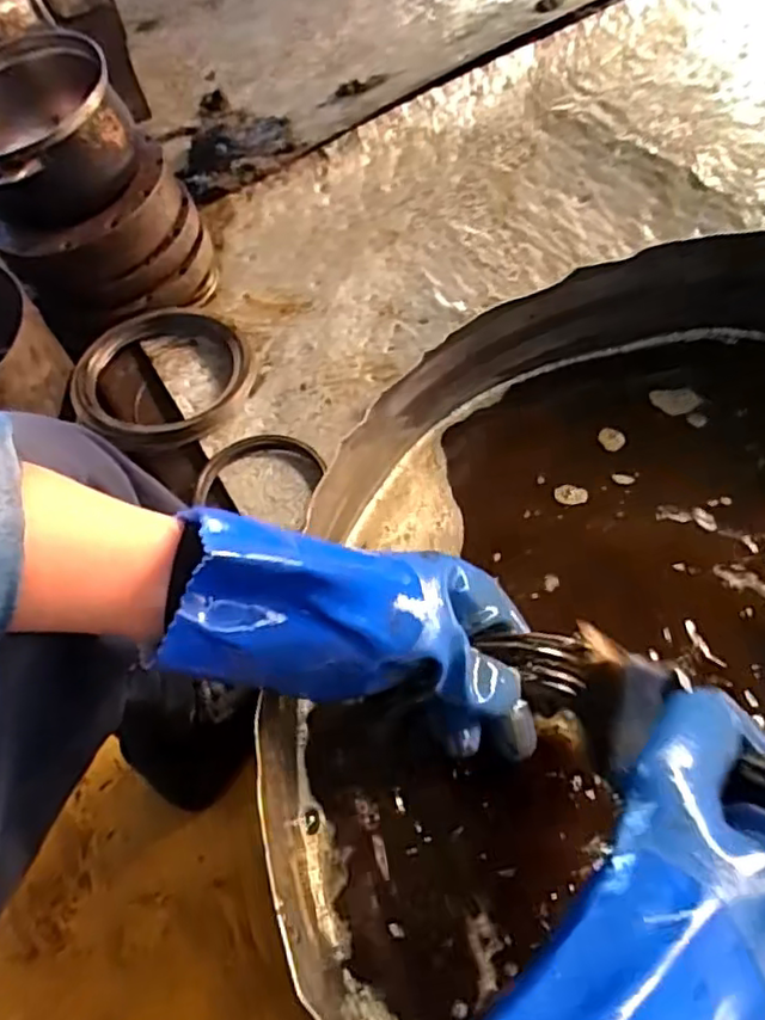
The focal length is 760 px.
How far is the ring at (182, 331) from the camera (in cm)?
95.0
